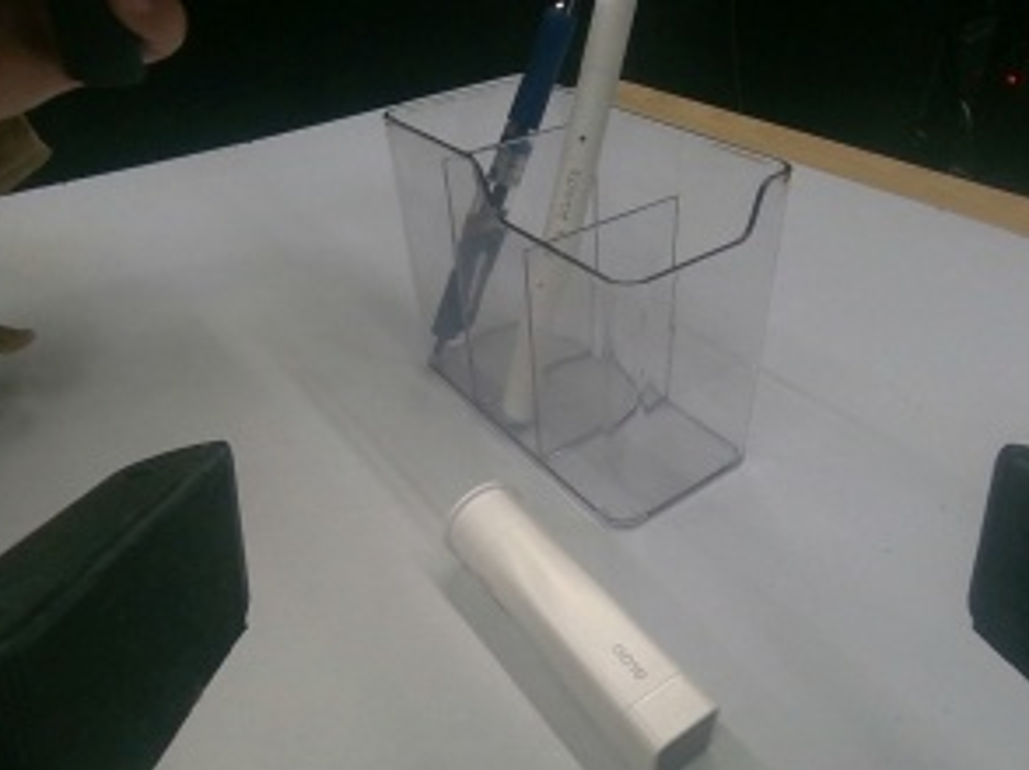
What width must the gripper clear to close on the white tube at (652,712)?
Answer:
around 2.0 centimeters
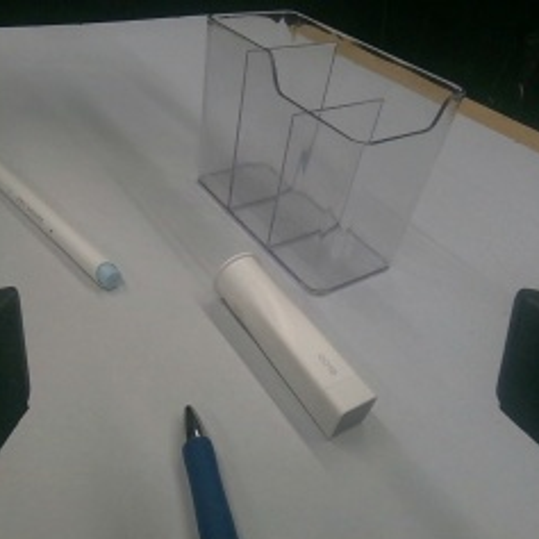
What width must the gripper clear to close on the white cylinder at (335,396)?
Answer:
around 2.2 centimeters
